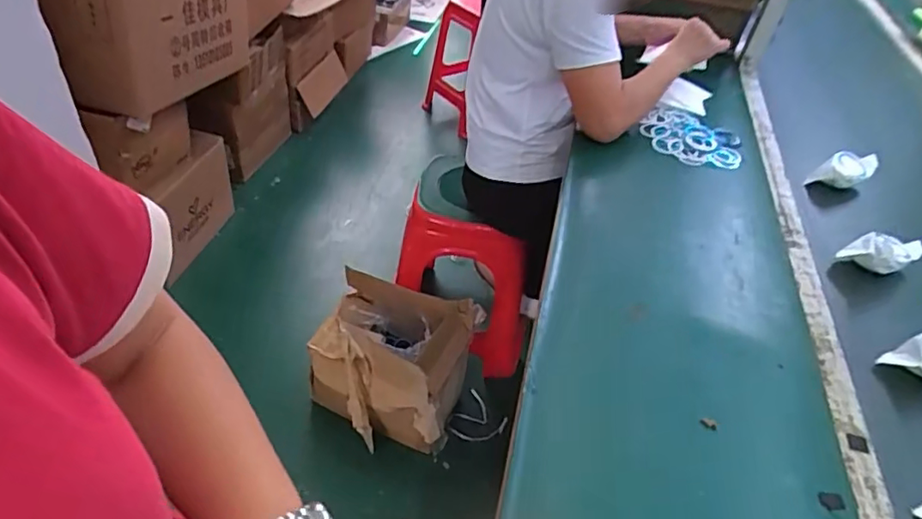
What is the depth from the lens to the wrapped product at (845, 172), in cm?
103.8
